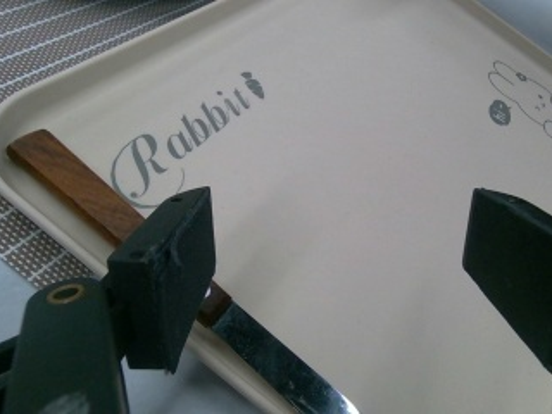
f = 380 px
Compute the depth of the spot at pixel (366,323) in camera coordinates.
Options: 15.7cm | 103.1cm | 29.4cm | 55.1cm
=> 15.7cm
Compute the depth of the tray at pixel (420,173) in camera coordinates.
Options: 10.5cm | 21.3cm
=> 21.3cm
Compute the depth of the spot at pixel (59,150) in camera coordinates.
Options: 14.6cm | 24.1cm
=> 14.6cm
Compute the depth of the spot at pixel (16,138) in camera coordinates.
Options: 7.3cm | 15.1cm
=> 15.1cm
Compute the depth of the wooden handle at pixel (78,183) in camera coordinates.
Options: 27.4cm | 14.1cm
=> 14.1cm
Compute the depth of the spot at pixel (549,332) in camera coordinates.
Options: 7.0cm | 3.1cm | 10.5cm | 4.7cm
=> 7.0cm
